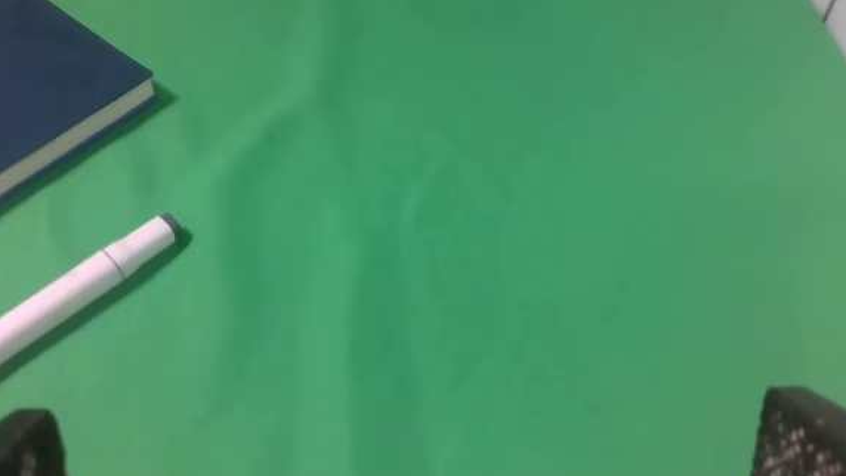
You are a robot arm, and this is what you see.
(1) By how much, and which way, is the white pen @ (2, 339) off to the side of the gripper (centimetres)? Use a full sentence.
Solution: Centering the tool tip on the white pen @ (2, 339) calls for a sideways translation of 16.8 cm to the left.
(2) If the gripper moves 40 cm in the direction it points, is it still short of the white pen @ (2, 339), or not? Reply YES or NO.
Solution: NO
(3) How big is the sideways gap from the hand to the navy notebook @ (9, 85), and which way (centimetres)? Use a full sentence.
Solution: With respect to the gripper tips, the lateral displacement of the navy notebook @ (9, 85) is 20.6 cm to the left.
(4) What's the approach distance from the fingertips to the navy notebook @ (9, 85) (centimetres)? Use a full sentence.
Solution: In the pointing direction, the distance still to close between the jaws and the navy notebook @ (9, 85) is 39.5 cm.
